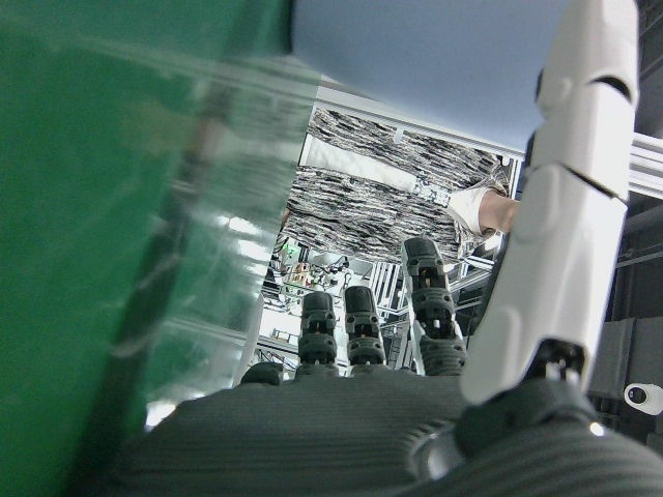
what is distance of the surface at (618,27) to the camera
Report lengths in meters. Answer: It's roughly 0.090 m from the lens.
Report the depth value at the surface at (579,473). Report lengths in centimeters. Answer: I'd estimate 6.9 cm.
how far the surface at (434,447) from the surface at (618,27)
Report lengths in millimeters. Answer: They're about 86 mm apart.
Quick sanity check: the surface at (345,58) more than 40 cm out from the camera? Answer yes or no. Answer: No
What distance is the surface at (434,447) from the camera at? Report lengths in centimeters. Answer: About 8.8 cm from the camera.
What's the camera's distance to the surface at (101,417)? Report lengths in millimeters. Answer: I'd say 104 mm.
